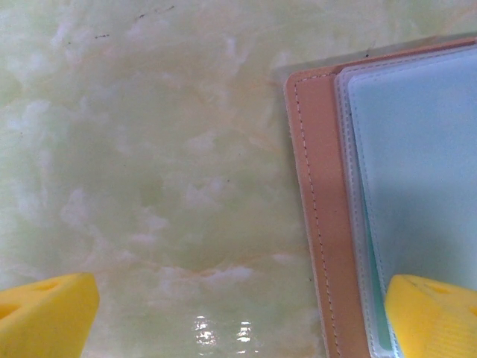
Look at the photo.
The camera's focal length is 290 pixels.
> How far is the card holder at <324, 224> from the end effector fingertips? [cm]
3.3 cm.
